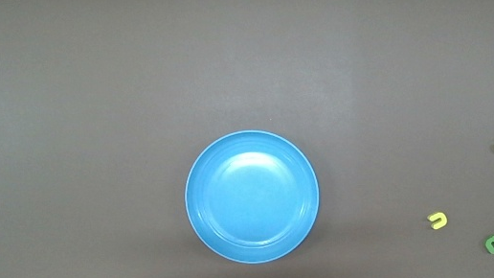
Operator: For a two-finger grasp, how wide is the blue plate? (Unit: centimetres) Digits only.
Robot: 19.8
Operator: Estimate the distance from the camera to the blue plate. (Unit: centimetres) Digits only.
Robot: 56.8
